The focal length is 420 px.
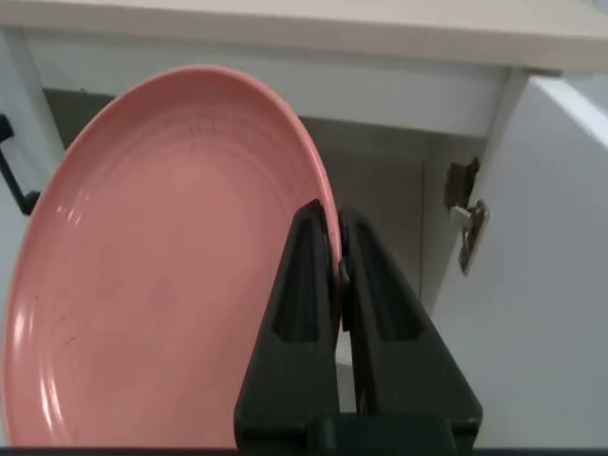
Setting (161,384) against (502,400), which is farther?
(502,400)

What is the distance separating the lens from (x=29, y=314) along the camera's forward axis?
17.9 centimetres

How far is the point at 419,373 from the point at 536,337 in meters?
0.185

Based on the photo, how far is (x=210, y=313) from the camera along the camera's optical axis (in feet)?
0.499

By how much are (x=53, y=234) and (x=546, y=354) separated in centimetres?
24.4

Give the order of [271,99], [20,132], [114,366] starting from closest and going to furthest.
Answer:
[271,99] < [114,366] < [20,132]

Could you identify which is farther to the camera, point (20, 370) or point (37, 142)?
point (37, 142)

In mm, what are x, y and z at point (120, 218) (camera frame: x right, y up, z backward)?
(-79, 4, -175)

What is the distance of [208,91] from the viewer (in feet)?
0.488

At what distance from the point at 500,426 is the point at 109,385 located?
0.735ft

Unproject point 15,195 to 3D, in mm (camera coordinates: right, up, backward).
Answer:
(-286, 32, -403)

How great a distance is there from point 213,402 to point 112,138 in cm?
11.3

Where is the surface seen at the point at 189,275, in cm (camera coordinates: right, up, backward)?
(-4.5, -1.9, -15.9)

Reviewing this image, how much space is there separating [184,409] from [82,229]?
9.1 cm

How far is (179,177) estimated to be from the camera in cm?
16.4

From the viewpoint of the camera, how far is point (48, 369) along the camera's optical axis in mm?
176

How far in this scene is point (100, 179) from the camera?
0.178m

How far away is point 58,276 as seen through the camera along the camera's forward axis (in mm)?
181

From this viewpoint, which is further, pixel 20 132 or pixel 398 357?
pixel 20 132

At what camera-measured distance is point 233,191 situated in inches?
6.01

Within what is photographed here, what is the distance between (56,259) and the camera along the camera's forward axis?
0.182 m

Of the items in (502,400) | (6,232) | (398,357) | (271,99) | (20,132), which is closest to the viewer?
(398,357)

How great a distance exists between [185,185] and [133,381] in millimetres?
81
